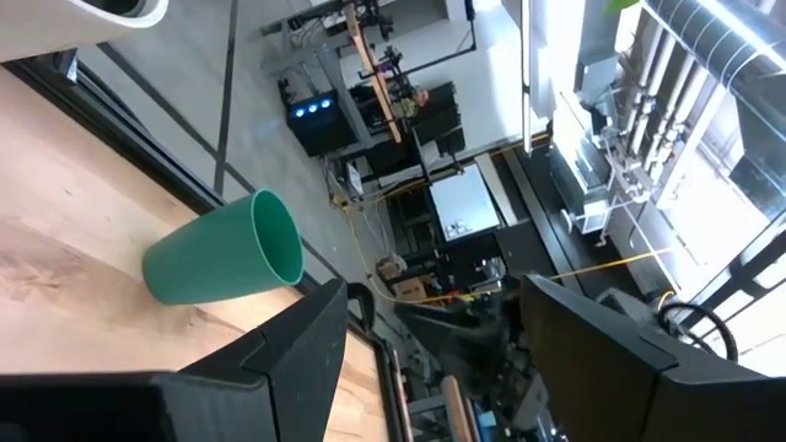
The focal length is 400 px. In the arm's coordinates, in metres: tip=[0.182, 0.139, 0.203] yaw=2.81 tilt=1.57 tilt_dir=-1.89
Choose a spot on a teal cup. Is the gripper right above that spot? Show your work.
Teal cup: at (230, 257)
Going straight down, the gripper lands: left of the image
Error right in the image ~ 0.016 m
Error up in the image ~ 0.161 m
Image right, in the arm's axes = (cos(yaw), sin(yaw)) = (cos(2.81), sin(2.81)) = (-0.946, 0.326)
Image up, in the arm's axes = (-sin(yaw), cos(yaw)) = (-0.326, -0.946)
Move = error right * image right + error up * image up = 0.016 * (-0.946, 0.326) + 0.161 * (-0.326, -0.946) = (-0.068, -0.147) m
Target = tip + move = (0.182, 0.139) + (-0.068, -0.147) = (0.114, -0.008) m
Length of the move = sqrt((-0.068)**2 + (-0.147)**2) = 0.162 m
Lined up (within 0.02 m)? 0.162 >= 0.02, so no
